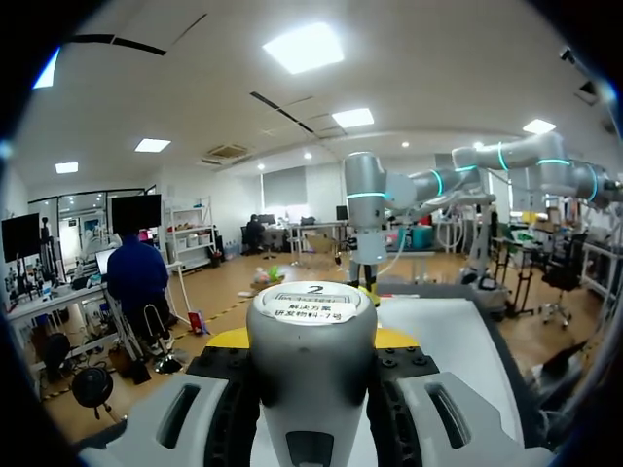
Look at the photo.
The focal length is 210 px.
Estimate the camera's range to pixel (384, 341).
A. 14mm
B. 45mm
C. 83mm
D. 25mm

C

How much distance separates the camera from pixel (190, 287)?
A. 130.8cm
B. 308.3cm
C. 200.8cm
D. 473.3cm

B

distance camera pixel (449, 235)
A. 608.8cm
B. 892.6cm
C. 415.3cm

C

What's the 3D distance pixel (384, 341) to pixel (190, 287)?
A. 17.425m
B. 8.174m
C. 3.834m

C

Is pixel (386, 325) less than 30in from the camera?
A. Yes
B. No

A

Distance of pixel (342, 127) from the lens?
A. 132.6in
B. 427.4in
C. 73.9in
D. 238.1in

A

